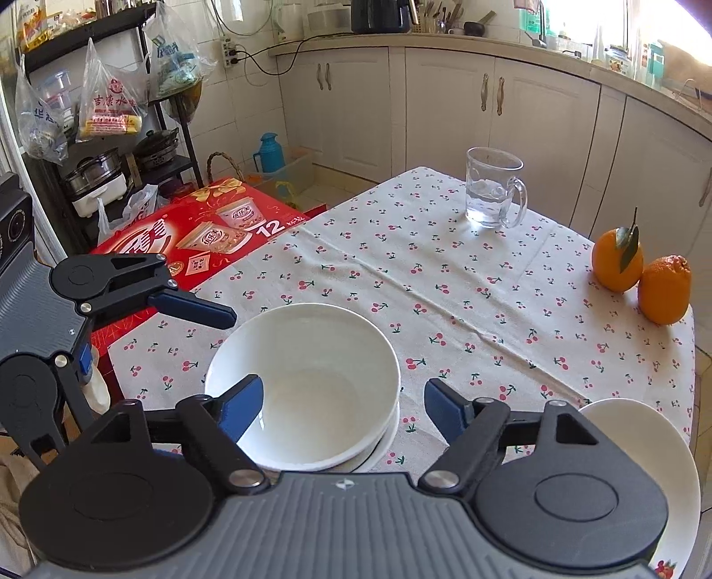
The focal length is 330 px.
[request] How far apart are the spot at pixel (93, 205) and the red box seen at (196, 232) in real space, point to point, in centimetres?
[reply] 79.1 centimetres
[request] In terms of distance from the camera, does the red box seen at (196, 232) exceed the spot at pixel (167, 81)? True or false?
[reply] False
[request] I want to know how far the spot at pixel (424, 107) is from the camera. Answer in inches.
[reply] 43.8 inches
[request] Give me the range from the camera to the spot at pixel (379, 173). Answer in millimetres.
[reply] 1502 millimetres
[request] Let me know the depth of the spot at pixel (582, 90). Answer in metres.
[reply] 0.650 metres
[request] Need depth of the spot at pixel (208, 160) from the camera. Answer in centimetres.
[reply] 147.7 centimetres
